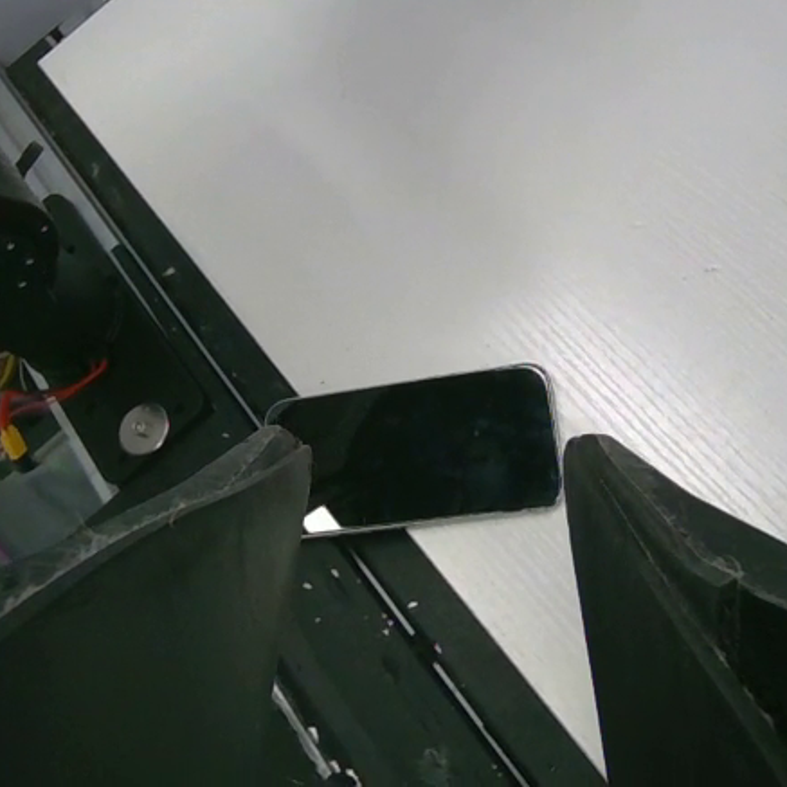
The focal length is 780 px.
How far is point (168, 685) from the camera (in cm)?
7.8
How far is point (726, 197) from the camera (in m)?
0.390
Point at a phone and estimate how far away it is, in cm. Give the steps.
Position in the image: (433, 445)
Edge pixels: (405, 384), (425, 521)
Size in the image = sqrt((425 - 405)**2 + (521 - 384)**2) = 138 px
Actual size ~ 6.8 cm
Distance = focal length * actual size / size in the image = 780 * 6.8 / 138 = 38.4 cm
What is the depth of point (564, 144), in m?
0.425
